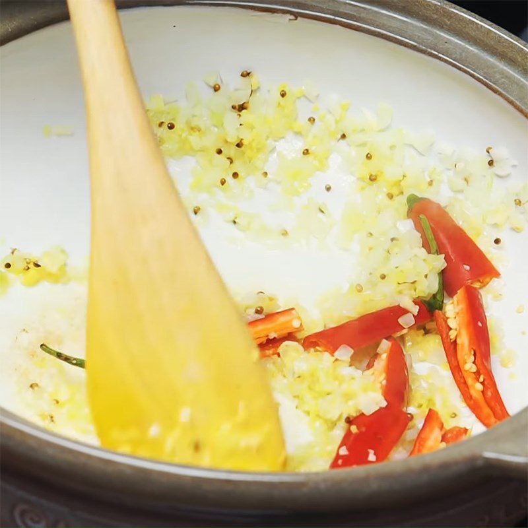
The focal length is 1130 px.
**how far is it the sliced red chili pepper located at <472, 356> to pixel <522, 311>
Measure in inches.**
1.1 in.

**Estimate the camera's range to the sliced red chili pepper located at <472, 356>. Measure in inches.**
14.4 in.

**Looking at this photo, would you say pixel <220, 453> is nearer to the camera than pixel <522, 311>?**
Yes.

